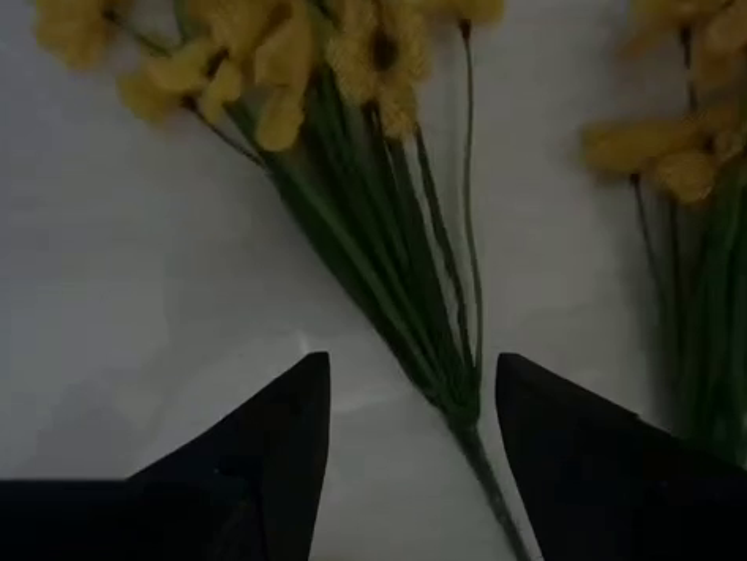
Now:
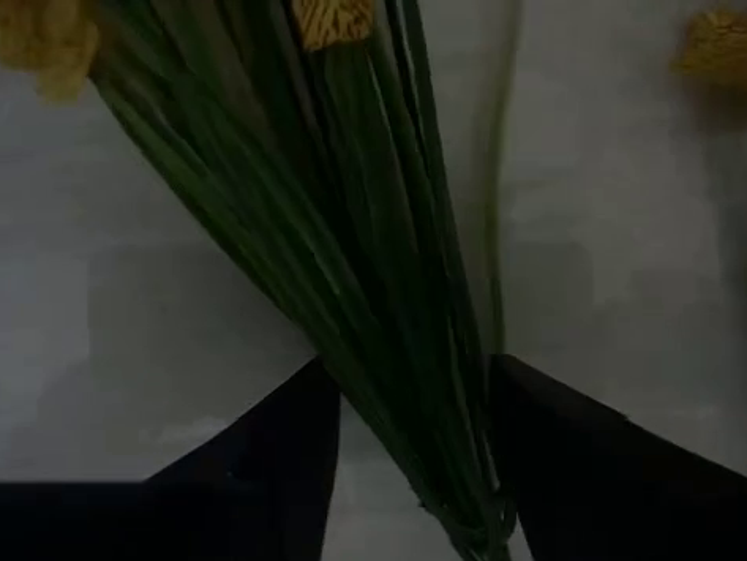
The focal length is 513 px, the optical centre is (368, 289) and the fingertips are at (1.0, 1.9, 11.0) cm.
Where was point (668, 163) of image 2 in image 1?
[576, 210]
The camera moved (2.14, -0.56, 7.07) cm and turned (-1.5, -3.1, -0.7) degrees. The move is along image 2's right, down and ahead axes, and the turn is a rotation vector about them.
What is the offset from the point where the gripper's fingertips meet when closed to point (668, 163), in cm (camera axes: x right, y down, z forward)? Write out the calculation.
Same point in image 1: (576, 210)
Lens distortion: small
Without the rotation = (576, 210) rotated by (1.5, 3.1, 0.7) degrees = (611, 197)
Parallax in x = 611 − 668 = -57 px
Pixels from centre = 611 − 368 = 243 px
Depth = (focal length × move right − pixels from centre × move ahead) ÷ parallax = (513 × 2.14 − 243 × 7.07) ÷ (-57) = (1097.82 − 1718.01) ÷ (-57) = -620.19 ÷ (-57) = 10.9 cm
Right of the camera = (x − centre x) × depth ÷ focal length = (668 − 368) × 10.9 ÷ 513 = 6.4 cm
Down from the camera = (y − centre y) × depth ÷ focal length = (163 − 289) × 10.9 ÷ 513 = -2.7 cm
Offset = (right, down, depth) − fingertips = (6.4, -2.7, 10.9) − (1.0, 1.9, 11.0) = (5.4, -4.6, -0.1) cm
Would closing now pinch that exact spot? no
